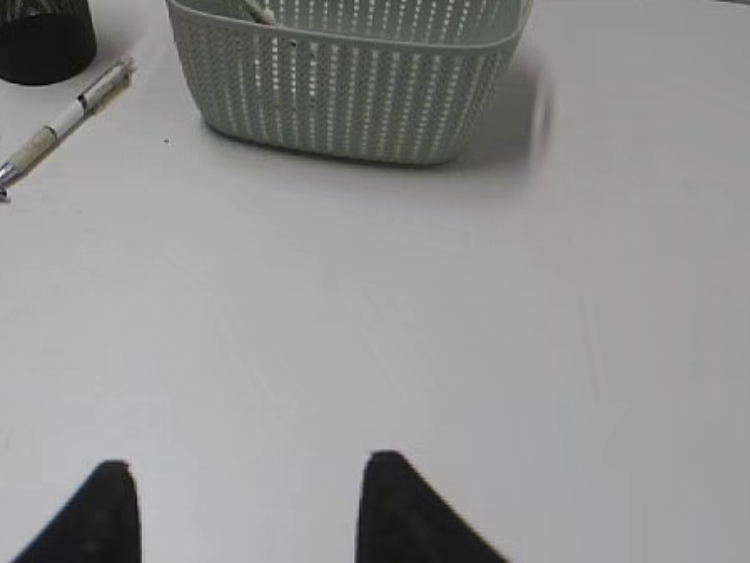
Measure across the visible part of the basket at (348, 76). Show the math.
Physical span ~ 18.4 cm
Opposite edges: (184, 71), (503, 71)
Apparent span = 503 - 184 = 319 px
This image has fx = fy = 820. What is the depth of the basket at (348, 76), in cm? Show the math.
Depth = focal length * physical span / apparent span = 820 * 18.4 / 319 = 47.3 cm
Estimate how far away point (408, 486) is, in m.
0.10
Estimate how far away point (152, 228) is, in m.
0.48
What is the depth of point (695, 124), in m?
0.52
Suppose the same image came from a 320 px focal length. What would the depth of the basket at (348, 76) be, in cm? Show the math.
Depth = focal length * physical span / apparent span = 320 * 18.4 / 319 = 18.5 cm
